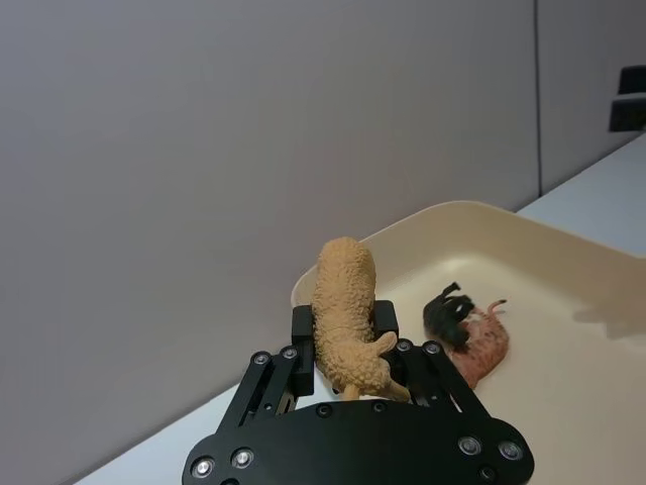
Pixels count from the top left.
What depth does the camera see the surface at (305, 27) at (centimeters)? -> The depth is 33.6 cm.
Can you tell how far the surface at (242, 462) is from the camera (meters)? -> Somewhere near 0.107 m.
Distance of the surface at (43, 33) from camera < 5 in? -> No
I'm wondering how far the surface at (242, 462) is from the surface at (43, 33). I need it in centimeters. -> approx 29.2 cm
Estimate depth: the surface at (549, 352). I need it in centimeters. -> Looks like 35.0 cm.
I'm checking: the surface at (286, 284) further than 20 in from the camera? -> No
